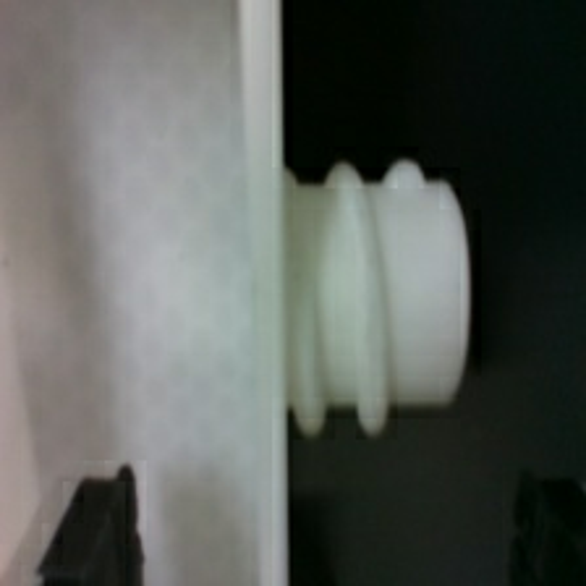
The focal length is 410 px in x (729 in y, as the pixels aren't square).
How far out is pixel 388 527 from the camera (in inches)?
4.35

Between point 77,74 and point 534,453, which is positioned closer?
point 77,74

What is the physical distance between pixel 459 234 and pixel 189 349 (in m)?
0.063

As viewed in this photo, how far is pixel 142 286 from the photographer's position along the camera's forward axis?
0.092 meters

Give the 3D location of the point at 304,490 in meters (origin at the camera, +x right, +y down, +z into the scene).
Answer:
(0.002, 0.030, 0.107)

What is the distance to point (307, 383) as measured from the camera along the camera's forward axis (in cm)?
5.6

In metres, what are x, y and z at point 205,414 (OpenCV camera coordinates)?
(-0.022, 0.017, 0.101)

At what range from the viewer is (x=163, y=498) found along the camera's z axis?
0.105 meters

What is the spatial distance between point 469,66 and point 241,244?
2.08 inches

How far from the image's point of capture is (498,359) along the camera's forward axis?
3.98 inches

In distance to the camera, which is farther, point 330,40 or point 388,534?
point 388,534

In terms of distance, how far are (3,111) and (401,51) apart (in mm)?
81

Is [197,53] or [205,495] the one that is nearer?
[197,53]

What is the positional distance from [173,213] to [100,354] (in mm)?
27

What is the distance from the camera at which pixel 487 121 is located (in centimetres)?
8.9

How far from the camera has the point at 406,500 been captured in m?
0.109

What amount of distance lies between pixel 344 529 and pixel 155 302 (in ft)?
0.192

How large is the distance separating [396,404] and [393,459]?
1.89 inches

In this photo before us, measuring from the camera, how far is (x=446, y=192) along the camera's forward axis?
0.199 ft

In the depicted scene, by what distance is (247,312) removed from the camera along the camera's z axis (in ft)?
0.313

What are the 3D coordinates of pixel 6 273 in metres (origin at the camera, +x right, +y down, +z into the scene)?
(-0.063, -0.002, 0.090)
